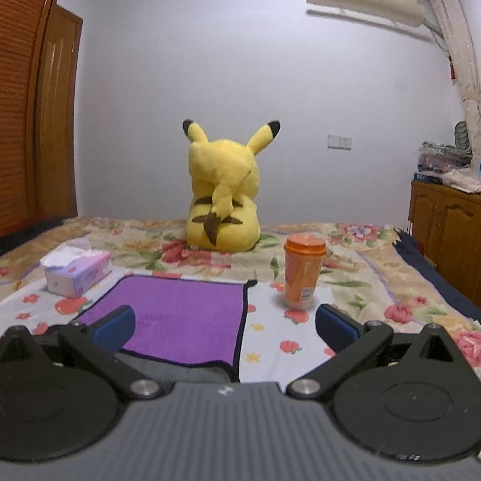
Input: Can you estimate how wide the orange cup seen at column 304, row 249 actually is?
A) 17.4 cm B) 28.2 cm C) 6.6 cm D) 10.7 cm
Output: C
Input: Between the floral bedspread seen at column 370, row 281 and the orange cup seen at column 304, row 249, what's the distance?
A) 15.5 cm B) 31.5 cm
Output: B
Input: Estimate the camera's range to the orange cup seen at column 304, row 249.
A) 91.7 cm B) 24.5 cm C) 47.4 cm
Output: C
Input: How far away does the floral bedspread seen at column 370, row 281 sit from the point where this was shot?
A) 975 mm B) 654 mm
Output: B
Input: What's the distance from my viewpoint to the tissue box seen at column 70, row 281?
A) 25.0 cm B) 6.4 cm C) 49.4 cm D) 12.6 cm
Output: C
